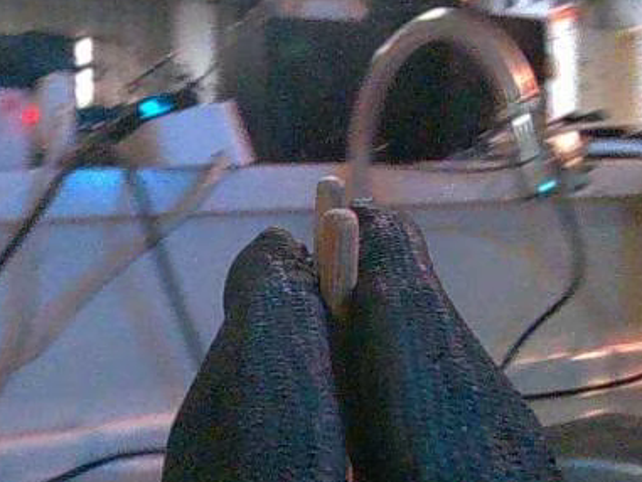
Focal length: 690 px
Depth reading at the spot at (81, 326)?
About 47.7 centimetres.
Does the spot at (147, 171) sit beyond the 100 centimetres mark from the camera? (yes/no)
No.
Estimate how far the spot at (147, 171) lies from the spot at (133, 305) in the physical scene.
Approximately 10.1 centimetres.
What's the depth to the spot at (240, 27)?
Estimated at 70.9 centimetres.
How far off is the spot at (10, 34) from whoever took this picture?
It's roughly 47.3 centimetres from the lens.
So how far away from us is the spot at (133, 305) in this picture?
The depth is 49.2 centimetres.
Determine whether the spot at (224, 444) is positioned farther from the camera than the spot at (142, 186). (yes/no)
No.
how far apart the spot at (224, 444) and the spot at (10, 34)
approx 49.3 centimetres
